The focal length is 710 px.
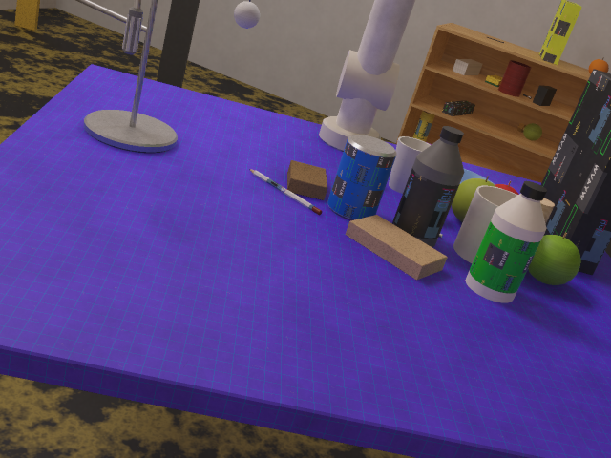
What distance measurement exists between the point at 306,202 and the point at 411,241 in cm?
16.5

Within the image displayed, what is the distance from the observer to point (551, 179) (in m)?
1.21

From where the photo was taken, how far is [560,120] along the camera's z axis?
109.79 inches

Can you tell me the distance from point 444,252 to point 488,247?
0.379 ft

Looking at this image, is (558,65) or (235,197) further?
(558,65)

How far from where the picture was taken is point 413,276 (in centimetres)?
91.5

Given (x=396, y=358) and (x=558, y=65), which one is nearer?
(x=396, y=358)

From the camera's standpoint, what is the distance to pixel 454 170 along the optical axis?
0.96 m

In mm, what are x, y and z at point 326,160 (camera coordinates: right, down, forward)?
(36, -119, 1234)

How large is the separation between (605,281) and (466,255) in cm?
24.7

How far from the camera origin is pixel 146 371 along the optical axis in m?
0.61

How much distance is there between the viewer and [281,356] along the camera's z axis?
2.251ft

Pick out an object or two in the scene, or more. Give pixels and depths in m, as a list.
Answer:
- pencil (286, 192): 1.044 m
- box (602, 161): 1.036 m
- bottle (509, 245): 0.890 m

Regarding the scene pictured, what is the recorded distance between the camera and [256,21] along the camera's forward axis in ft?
3.55

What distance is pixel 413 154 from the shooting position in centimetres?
115.3

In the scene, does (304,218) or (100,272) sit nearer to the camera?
(100,272)

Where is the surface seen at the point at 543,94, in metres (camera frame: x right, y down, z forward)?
(0.865, -0.487, 2.572)

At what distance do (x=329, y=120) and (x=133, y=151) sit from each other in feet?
1.42
